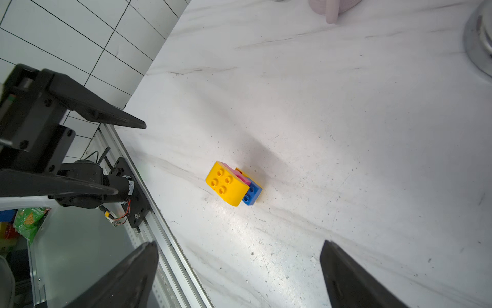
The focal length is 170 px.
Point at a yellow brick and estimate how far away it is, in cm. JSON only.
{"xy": [223, 181], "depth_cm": 23.9}
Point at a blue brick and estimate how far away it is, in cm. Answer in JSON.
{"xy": [255, 190], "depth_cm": 28.3}
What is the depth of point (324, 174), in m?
0.270
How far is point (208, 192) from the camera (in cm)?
36.2
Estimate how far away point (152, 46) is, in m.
0.593
